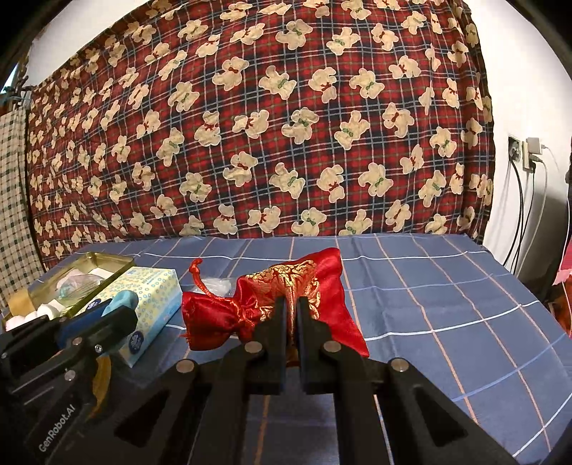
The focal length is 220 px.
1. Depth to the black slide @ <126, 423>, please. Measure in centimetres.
No black slide in view
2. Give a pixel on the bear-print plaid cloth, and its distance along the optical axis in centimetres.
<250, 125>, 38 centimetres
